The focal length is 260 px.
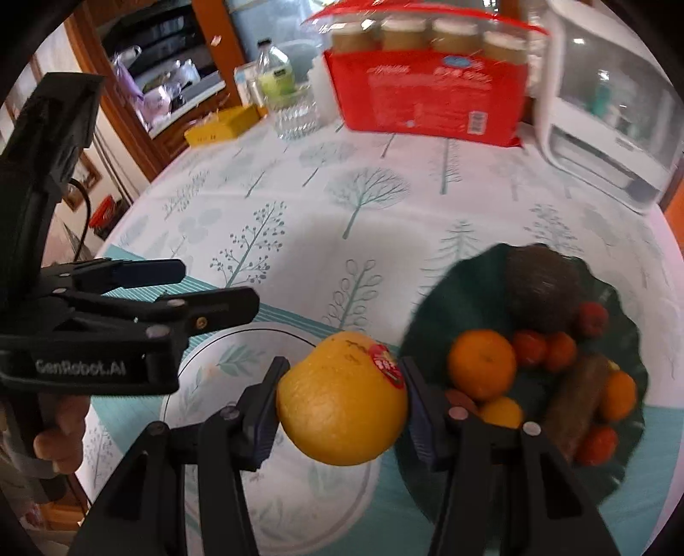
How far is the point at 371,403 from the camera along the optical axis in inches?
3.25

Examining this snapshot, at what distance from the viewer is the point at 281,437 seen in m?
0.171

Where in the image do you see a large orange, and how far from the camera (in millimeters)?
(342, 400), 82 millimeters

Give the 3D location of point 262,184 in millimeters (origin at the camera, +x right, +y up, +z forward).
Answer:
(-112, 153, 331)

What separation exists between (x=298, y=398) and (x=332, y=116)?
49.7cm

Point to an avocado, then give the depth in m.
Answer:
[541,293], 0.135 m

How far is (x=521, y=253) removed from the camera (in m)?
0.158

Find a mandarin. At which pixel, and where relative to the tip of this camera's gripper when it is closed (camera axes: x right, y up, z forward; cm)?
(481, 364), offset (8.1, -0.5, 0.6)

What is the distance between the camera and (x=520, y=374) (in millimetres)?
152

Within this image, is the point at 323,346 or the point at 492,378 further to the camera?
the point at 492,378

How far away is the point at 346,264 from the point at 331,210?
0.256 ft

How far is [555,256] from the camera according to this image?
13.9 centimetres

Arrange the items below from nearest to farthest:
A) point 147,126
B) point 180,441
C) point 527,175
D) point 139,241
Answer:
point 180,441
point 527,175
point 139,241
point 147,126

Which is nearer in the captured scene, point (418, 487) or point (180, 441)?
point (180, 441)

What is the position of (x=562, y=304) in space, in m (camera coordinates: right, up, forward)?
(0.147, -0.007, 0.129)

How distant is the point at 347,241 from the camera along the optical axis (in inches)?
9.83

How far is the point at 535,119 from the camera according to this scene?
27.0 centimetres

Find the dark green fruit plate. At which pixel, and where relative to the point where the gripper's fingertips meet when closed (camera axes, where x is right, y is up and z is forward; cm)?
[428,317], offset (5.7, 2.1, 4.3)

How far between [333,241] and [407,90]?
0.808 ft

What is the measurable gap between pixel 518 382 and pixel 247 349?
21.8 centimetres

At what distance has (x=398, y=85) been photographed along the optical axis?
26.5 centimetres
